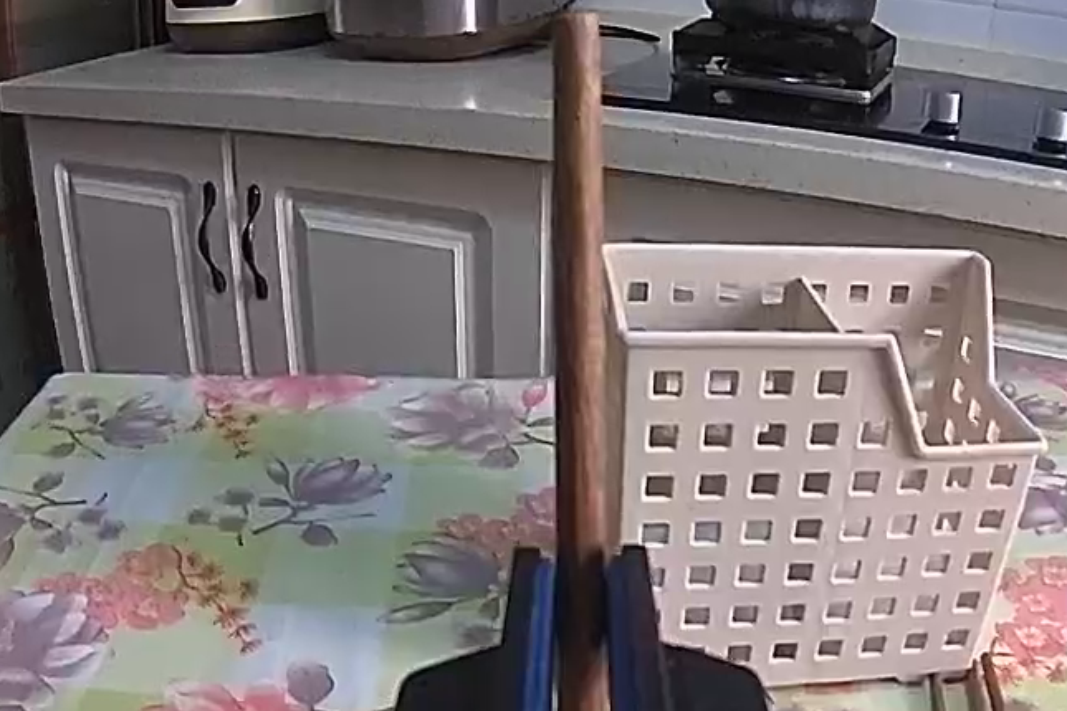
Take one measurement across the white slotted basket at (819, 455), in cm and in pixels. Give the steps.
True span ≈ 16.2 cm
Edge pixels: (818, 246), (837, 681)
Span in pixels = √((837 - 818)² + (681 - 246)²) = 435 px
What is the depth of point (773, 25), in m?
0.99
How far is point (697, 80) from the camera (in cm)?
101.7
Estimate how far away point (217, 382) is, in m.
0.58
